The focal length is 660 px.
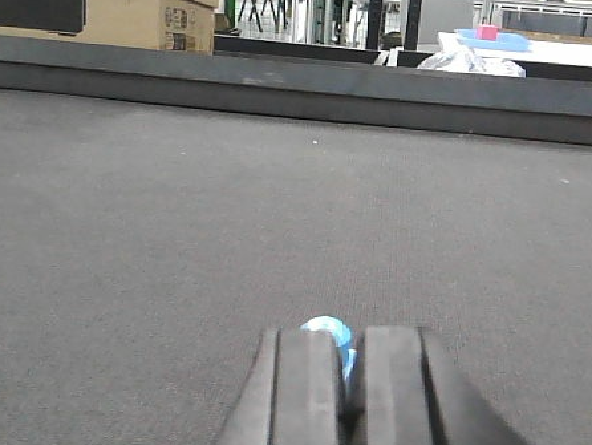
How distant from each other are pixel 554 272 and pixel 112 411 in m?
0.349

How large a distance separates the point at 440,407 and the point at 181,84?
0.899 metres

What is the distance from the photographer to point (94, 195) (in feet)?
2.057

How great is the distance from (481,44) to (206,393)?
1918 millimetres

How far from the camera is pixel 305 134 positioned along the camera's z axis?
85.7cm

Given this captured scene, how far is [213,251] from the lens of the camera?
530 mm

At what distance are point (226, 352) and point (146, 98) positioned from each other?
63.5 cm

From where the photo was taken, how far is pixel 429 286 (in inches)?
19.30

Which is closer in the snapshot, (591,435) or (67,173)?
(591,435)

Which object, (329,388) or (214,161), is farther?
(214,161)

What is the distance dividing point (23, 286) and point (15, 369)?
100 millimetres

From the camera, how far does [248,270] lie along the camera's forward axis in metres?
0.502

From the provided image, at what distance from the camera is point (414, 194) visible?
0.671m

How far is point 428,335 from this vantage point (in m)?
0.108

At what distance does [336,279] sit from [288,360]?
0.394m

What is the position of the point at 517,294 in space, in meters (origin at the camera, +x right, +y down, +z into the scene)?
(0.165, 0.054, 0.484)

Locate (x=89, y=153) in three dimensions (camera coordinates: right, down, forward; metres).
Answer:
(-0.225, -0.076, 0.740)

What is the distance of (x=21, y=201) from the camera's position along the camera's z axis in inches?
23.96

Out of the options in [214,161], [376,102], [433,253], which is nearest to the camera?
[433,253]

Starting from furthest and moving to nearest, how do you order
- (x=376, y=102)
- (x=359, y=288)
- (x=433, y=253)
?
(x=376, y=102) > (x=433, y=253) > (x=359, y=288)

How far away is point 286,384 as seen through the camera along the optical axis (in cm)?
9.7

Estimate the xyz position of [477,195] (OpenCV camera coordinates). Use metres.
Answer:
(0.189, -0.028, 0.674)

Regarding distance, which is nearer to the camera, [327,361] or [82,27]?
[327,361]
